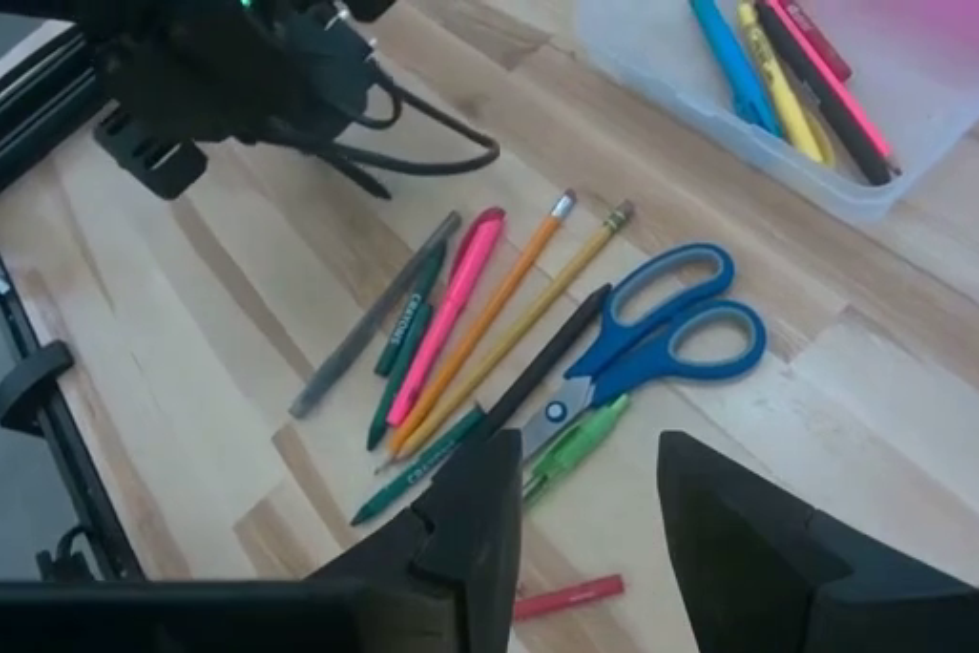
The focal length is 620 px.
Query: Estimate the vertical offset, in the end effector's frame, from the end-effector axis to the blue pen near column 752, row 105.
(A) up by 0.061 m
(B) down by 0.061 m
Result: (A)
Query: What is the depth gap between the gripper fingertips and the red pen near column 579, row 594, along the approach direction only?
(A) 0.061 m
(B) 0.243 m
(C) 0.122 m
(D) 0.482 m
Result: (C)
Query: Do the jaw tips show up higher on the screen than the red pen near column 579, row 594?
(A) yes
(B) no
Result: (A)
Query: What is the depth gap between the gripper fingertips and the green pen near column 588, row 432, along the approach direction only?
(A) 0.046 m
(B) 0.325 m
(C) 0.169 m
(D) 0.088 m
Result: (C)
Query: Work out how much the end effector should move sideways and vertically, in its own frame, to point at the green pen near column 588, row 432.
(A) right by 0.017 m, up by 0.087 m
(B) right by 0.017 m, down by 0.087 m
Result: (B)
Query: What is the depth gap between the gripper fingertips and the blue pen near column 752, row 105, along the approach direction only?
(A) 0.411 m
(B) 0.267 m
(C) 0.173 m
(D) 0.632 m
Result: (B)
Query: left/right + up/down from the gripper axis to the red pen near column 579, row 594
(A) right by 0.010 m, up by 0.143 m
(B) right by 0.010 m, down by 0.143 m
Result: (B)
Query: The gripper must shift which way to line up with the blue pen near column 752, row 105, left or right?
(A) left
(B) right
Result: (B)
